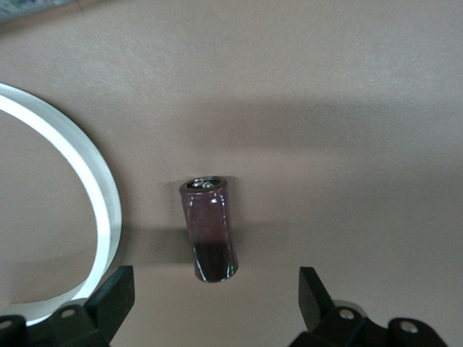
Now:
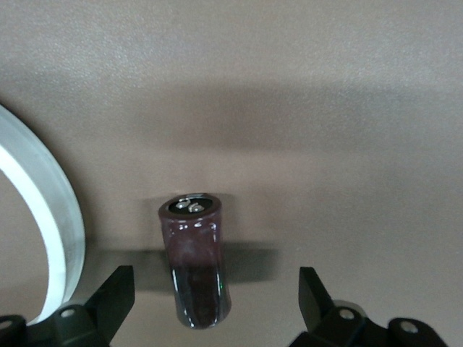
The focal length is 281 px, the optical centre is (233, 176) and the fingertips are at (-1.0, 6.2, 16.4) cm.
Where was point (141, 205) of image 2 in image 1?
[165, 187]
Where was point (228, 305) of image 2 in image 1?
[235, 264]
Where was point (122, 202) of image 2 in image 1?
[150, 185]
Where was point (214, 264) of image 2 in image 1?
[223, 228]
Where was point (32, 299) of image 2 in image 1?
[80, 268]
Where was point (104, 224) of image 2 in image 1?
[136, 204]
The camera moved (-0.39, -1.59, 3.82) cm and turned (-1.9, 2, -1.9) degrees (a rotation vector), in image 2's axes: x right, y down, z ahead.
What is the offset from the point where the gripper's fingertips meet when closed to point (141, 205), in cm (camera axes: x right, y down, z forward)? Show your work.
Match in image 1: (165, 187)
Lens distortion: small
Corrected for the turn = (165, 187) rotated by (1.9, -2, 1.9) degrees = (154, 175)
Shift in y = 175 − 205 = -30 px
Pixels from centre = 175 − 176 = -1 px
Depth = (focal length × move down − pixels from centre × move ahead) / shift = (281 × (-1.59) − (-1) × 3.82) / (-30) = (-446.79 − (-3.82)) / (-30) = -442.97 / (-30) = 14.8 cm
Right of the camera = (x − centre x) × depth / focal length = (141 − 233) × 14.8 / 281 = -4.8 cm
Down from the camera = (y − centre y) × depth / focal length = (205 − 176) × 14.8 / 281 = 1.5 cm
Offset = (right, down, depth) − fingertips = (-4.8, 1.5, 14.8) − (-1.0, 6.2, 16.4) = (-3.8, -4.7, -1.6) cm
Would closing now pinch that exact spot? no
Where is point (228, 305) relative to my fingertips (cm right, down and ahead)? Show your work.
Match in image 1: (235, 264)
Lens distortion: small
Corrected for the turn = (235, 264) rotated by (1.9, -2, 1.9) degrees = (222, 254)
Shift in y = 254 − 305 = -51 px
Pixels from centre = 254 − 176 = 78 px
Depth = (focal length × move down − pixels from centre × move ahead) / shift = (281 × (-1.59) − 78 × 3.82) / (-51) = (-446.79 − 297.96) / (-51) = -744.75 / (-51) = 14.6 cm
Right of the camera = (x − centre x) × depth / focal length = (228 − 233) × 14.6 / 281 = -0.3 cm
Down from the camera = (y − centre y) × depth / focal length = (305 − 176) × 14.6 / 281 = 6.7 cm
Offset = (right, down, depth) − fingertips = (-0.3, 6.7, 14.6) − (-1.0, 6.2, 16.4) = (0.7, 0.5, -1.8) cm
Would closing now pinch that exact spot? yes
